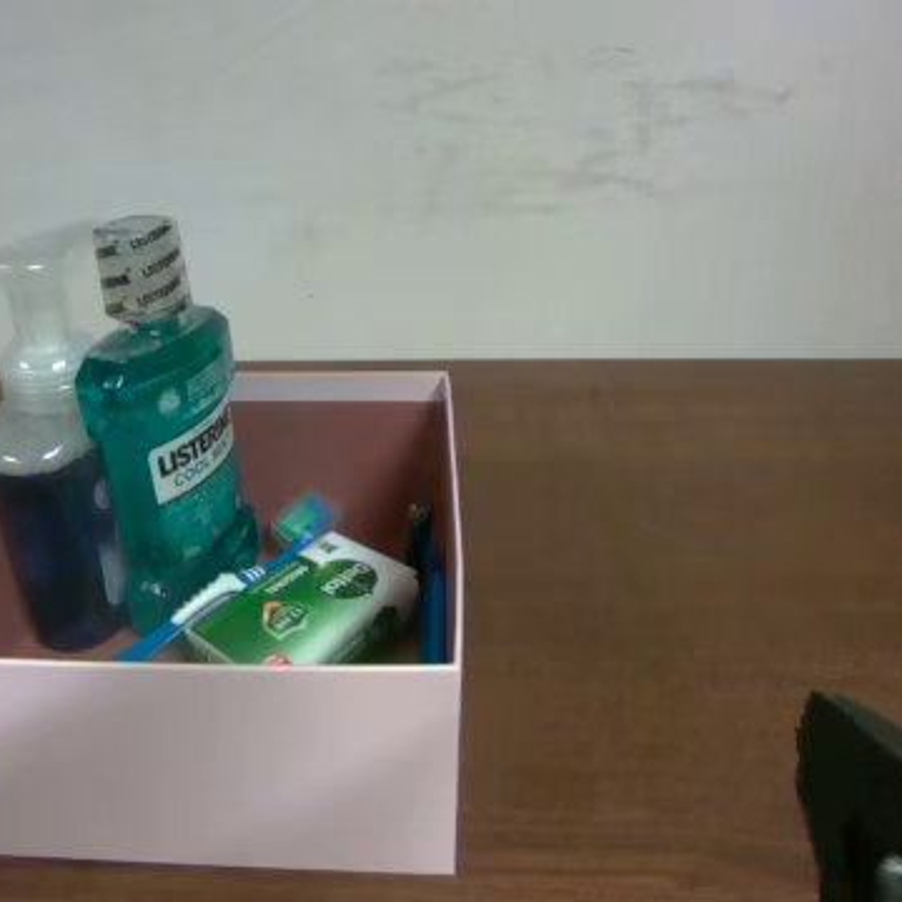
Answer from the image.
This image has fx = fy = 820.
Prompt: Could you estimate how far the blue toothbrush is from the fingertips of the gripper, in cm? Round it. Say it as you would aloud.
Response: Twenty-six centimetres.

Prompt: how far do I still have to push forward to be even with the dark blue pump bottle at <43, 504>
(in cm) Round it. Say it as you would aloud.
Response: Twenty-one centimetres.

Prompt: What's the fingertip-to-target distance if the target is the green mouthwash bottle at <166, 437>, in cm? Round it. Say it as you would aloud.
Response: Twenty-three centimetres.

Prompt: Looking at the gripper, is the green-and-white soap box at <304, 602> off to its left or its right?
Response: Left.

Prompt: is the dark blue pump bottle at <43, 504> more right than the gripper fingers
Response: No.

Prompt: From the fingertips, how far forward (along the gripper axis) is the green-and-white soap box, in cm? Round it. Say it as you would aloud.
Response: Twenty-one centimetres.

